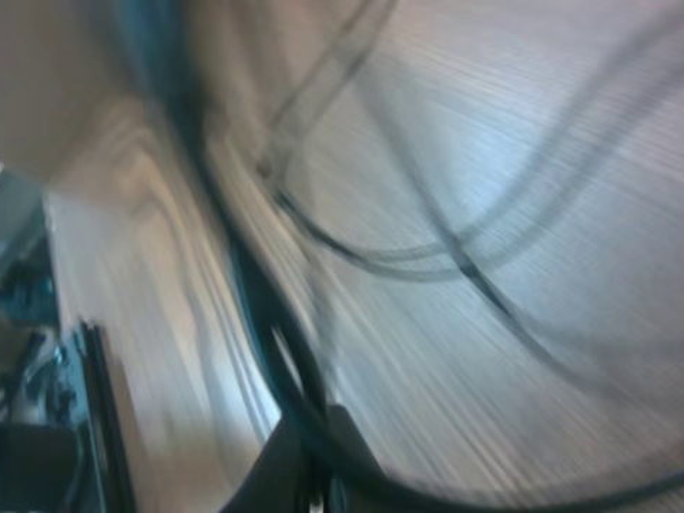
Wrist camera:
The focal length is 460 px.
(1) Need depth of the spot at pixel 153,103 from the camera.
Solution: 57.8cm
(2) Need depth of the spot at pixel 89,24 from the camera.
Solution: 62.1cm
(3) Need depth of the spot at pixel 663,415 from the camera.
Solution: 17.2cm
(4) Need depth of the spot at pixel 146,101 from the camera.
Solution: 59.3cm
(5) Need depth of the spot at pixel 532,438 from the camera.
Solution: 19.3cm
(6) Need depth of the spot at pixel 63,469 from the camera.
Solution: 31.2cm
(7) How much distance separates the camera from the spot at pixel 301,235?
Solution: 32.0cm
